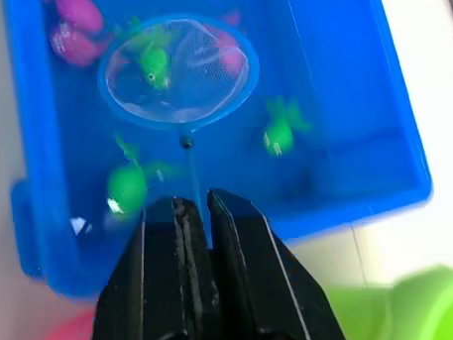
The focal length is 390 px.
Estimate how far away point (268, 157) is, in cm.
24.4
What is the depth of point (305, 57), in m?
0.250
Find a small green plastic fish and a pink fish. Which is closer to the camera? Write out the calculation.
Small green plastic fish: pixel (286, 122), depth ≈ 25.3 cm
Pink fish: pixel (75, 8), depth ≈ 19.4 cm
Depths: 19.4 < 25.3
Closer: pink fish
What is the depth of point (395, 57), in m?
0.218
